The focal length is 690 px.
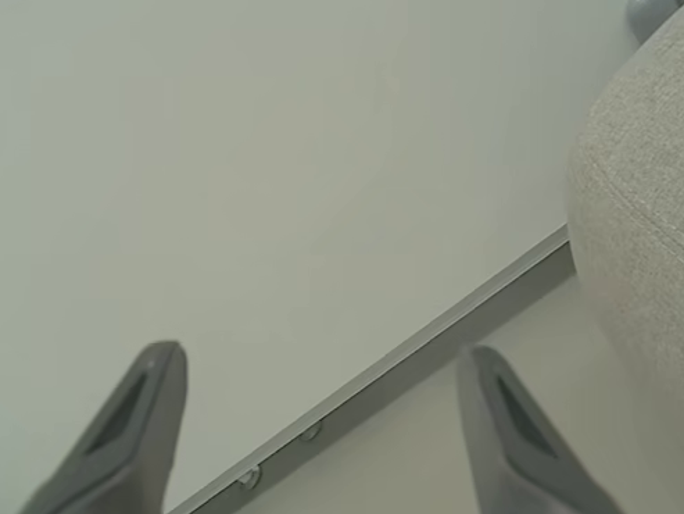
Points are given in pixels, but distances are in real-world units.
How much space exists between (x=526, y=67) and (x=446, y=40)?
8.1 centimetres

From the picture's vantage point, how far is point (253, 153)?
0.629 m

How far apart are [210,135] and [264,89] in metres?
0.063

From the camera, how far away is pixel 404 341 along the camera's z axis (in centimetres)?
76.4

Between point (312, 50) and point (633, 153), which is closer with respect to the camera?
point (633, 153)

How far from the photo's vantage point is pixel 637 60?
377mm

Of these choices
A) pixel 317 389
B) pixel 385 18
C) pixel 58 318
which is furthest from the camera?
pixel 317 389

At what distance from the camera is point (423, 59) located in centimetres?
61.7

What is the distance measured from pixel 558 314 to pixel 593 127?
409 mm

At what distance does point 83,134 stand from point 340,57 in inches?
9.22

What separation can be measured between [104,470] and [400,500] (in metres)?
0.686

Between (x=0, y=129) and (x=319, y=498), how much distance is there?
0.531 meters

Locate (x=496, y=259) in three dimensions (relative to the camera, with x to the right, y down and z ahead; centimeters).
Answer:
(16.2, 0.4, 73.1)

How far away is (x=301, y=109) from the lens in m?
0.618

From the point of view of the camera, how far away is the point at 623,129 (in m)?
0.348

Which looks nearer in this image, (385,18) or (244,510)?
(385,18)

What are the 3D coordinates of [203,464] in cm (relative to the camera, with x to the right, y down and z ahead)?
(-16.9, 25.4, 80.4)

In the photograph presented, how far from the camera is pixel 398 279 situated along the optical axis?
724 mm

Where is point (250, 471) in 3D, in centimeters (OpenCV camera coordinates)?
(-12.3, 29.1, 89.2)

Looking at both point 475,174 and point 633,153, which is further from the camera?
point 475,174

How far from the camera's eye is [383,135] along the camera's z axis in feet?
2.114

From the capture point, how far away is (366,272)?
28.01 inches

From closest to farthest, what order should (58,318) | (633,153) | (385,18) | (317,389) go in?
(633,153)
(385,18)
(58,318)
(317,389)
